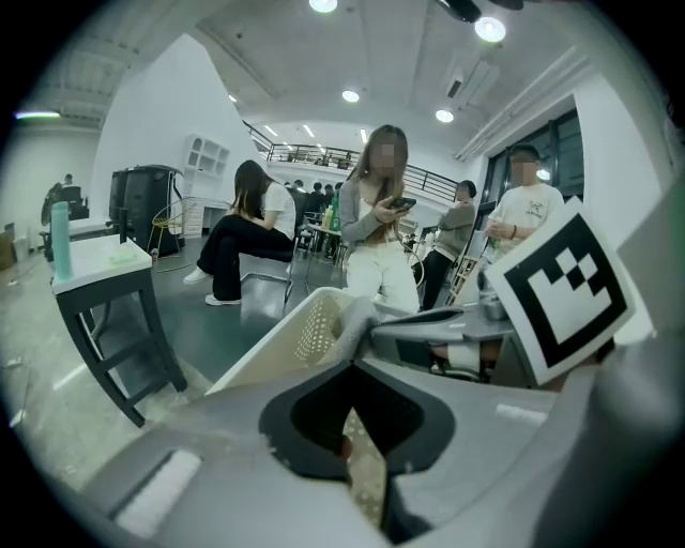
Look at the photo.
Q: Depth of the towel at x=361, y=314 from the viewer? (Unit: millimetres) Just the number.
A: 168
Q: Tell me by how much the spot at x=270, y=314 is farther from the camera than the spot at x=458, y=358. (Unit: millimetres) Just the number.
A: 1032
Q: The spot at x=250, y=298 vs the spot at x=368, y=208: how much deeper into the scene is the first? (Unit: millimetres) Just the number.
A: 388
Q: For my depth test, please say which of the spot at x=257, y=309 and the spot at x=461, y=155 is the farther object.
A: spot at x=461, y=155
Q: What's the camera depth reading for the spot at x=444, y=265? (Unit: millimetres) Just the number.
A: 1503
Q: Estimate the real-world distance between the spot at x=368, y=208 and the towel at x=361, y=314. (Unit: millimetres) Just the number.
A: 789
